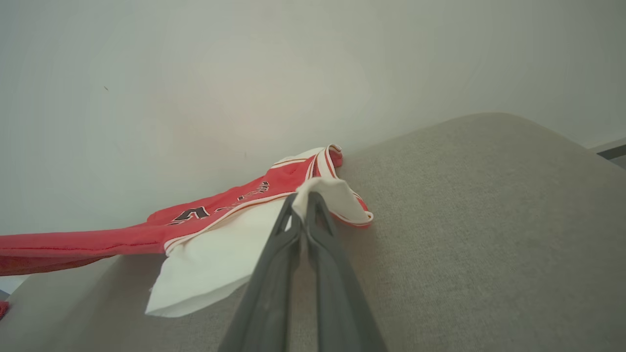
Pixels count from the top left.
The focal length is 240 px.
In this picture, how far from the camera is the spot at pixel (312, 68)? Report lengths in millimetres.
around 459 mm
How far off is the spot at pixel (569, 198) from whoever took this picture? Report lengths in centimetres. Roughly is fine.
around 21 cm
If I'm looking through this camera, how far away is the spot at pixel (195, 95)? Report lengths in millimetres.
around 487 mm
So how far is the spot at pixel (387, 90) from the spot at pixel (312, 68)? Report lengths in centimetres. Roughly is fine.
around 16 cm
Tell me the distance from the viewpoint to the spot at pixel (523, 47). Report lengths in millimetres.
around 429 mm
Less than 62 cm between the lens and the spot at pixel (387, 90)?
yes
